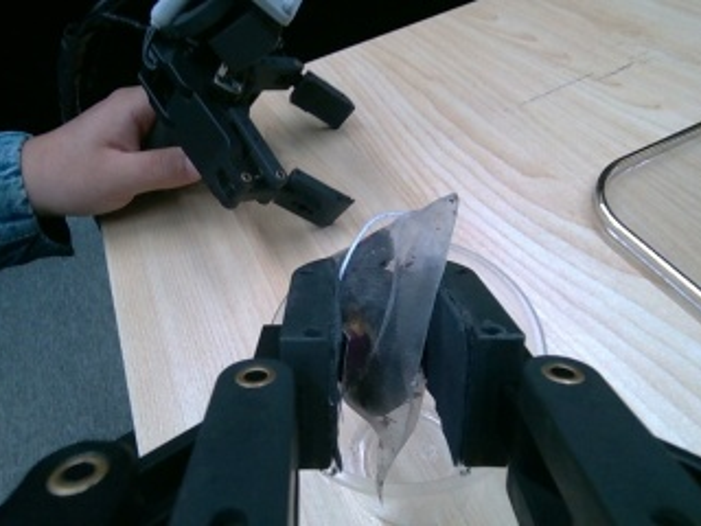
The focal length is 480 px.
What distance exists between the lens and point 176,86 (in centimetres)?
22.9

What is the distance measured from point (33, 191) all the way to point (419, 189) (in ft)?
0.741

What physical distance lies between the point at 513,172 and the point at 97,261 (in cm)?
122.8

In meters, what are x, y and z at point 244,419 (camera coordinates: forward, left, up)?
(0.061, 0.014, -0.020)

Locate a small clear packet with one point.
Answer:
(393, 288)

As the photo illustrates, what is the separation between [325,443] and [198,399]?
0.521 feet

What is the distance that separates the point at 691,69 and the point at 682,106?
0.045m

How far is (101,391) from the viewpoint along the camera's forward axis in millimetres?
999

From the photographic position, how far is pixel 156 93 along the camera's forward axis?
24.0cm

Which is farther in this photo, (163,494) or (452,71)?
(452,71)

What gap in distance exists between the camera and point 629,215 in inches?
10.06

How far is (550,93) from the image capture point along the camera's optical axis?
1.094 ft

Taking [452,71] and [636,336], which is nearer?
[636,336]

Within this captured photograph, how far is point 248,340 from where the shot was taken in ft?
0.777

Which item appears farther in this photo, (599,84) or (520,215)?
(599,84)

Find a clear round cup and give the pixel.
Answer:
[513,299]

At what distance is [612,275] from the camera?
0.234 meters

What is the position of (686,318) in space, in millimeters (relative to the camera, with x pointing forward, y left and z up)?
(215, -150, -25)

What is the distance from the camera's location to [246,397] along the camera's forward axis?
65 mm
